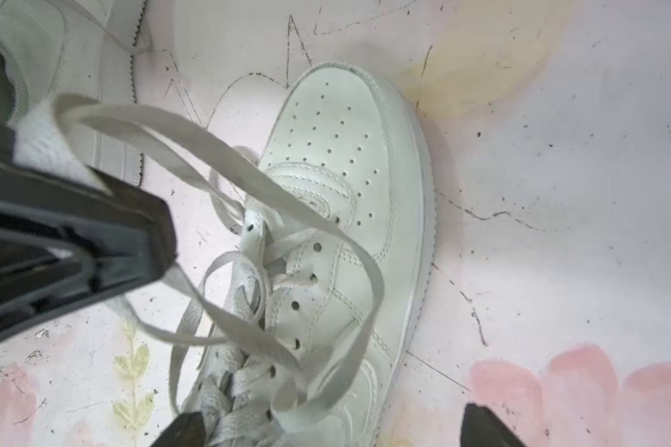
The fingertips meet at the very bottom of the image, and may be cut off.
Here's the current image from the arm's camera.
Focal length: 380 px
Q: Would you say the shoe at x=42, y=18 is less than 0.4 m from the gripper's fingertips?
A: Yes
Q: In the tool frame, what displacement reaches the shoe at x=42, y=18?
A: 0.187 m left, 0.087 m up and 0.204 m forward
